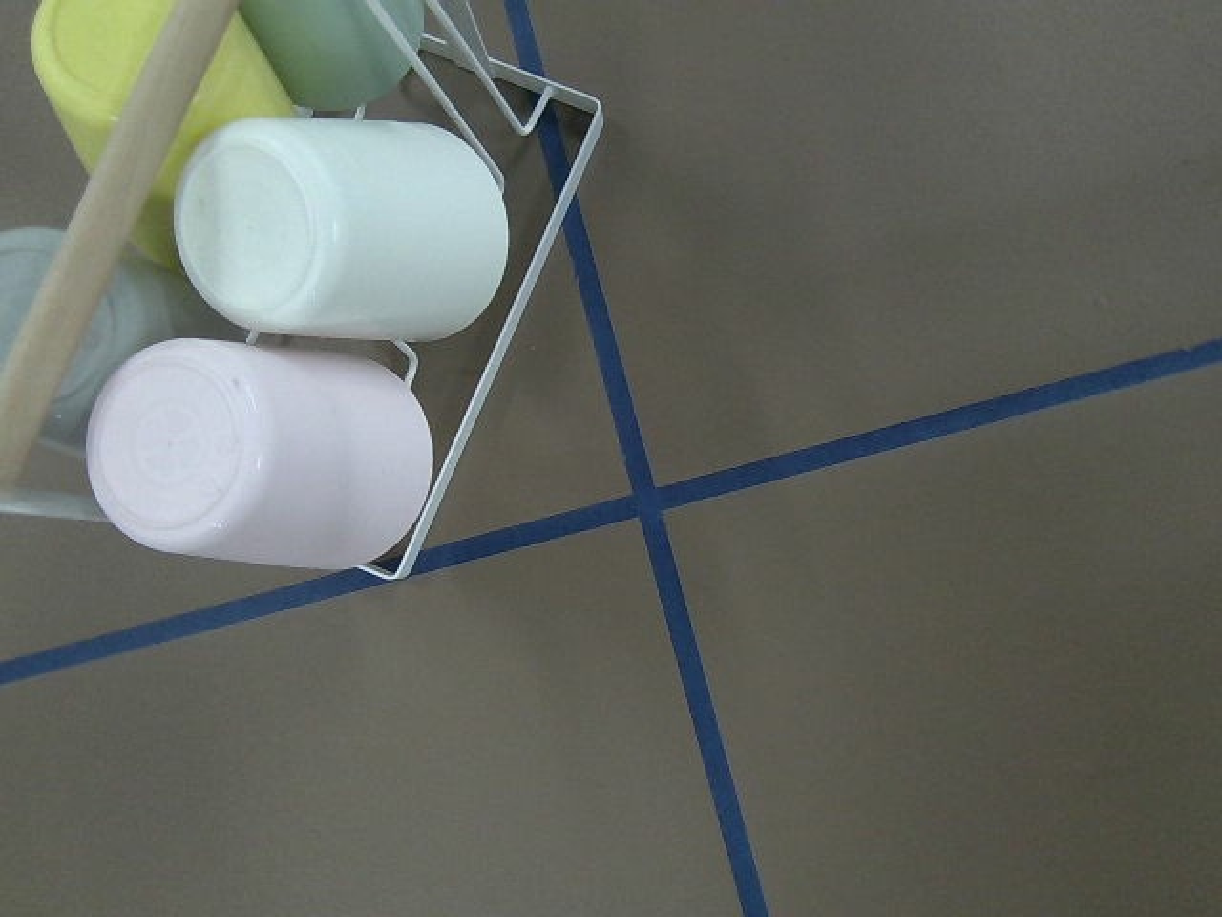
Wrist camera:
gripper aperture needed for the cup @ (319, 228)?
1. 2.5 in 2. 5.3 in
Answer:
1.
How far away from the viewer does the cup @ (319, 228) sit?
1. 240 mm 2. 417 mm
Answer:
1.
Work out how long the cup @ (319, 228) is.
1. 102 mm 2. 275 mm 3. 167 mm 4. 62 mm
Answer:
1.
